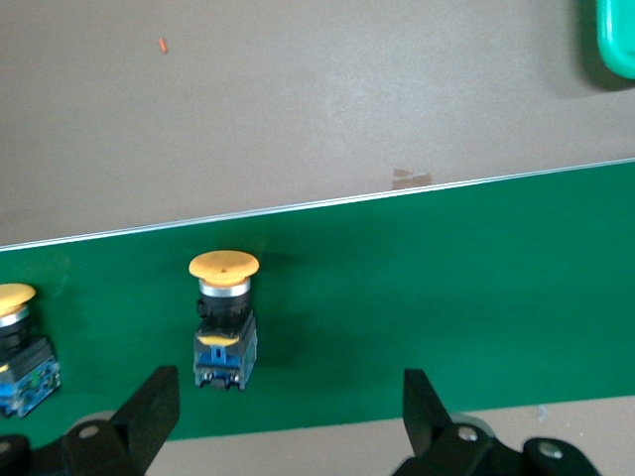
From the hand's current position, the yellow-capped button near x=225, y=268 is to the left.
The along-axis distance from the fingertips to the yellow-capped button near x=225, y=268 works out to 2.3 inches.
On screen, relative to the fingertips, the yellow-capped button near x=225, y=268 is higher.
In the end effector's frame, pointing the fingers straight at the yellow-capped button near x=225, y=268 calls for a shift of 1.7 inches left and 1.5 inches up.
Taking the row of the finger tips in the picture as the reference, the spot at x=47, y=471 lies below it.
